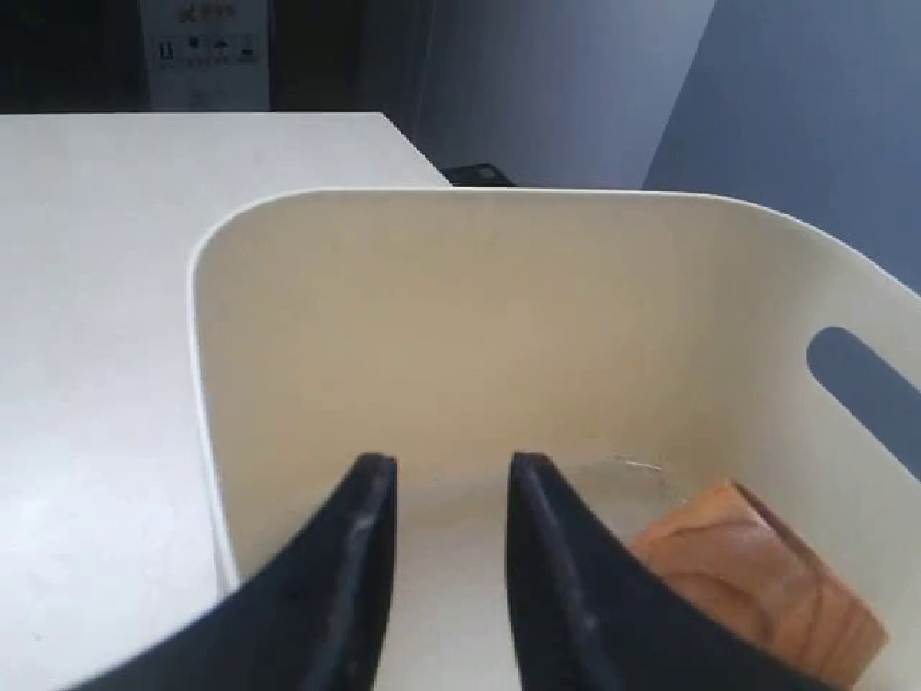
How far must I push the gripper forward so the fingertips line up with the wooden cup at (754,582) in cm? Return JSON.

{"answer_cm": 7.2}

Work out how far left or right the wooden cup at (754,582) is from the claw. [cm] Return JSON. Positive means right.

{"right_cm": 9.1}

